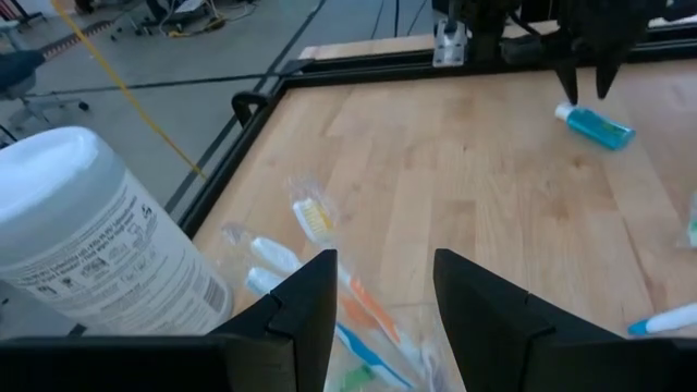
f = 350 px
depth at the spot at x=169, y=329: 11.8 inches
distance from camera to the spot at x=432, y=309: 12.8 inches
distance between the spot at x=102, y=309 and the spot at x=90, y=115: 135.8 inches
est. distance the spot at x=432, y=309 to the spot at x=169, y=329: 9.1 inches
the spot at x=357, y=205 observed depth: 17.1 inches
